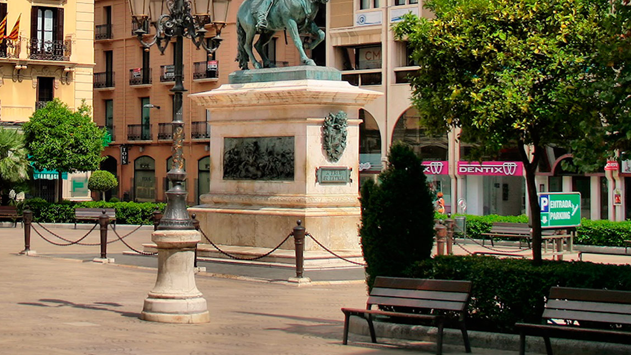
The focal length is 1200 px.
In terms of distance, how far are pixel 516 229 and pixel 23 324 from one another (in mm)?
22004

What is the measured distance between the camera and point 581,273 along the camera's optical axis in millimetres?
12165

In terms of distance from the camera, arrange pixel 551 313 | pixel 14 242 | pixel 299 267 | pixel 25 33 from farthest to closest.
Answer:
pixel 25 33 > pixel 14 242 > pixel 299 267 > pixel 551 313

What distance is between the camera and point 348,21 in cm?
5329

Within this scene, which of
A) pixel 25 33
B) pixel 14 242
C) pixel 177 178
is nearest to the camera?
pixel 177 178

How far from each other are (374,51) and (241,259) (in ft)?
102

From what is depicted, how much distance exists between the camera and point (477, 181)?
161 ft

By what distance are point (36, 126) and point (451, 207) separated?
17131 mm

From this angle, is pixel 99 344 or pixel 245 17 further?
pixel 245 17

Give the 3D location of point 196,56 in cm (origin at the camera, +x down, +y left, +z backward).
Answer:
(-646, 632, -6366)

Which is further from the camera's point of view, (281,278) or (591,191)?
(591,191)

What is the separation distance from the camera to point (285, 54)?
210ft

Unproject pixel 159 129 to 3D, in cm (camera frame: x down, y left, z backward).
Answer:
(-263, 855, -6544)

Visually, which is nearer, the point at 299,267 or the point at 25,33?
the point at 299,267

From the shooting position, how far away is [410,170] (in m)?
14.0

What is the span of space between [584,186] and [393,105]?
9113mm

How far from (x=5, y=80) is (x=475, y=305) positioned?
144 feet

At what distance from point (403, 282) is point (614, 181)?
33.5 meters

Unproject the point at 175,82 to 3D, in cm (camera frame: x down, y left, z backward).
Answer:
(-131, 192, -1645)

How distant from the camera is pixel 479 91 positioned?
61.5 feet

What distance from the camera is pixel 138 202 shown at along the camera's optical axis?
154ft

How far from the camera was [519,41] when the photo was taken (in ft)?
64.5

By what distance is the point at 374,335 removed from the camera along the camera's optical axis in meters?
13.1
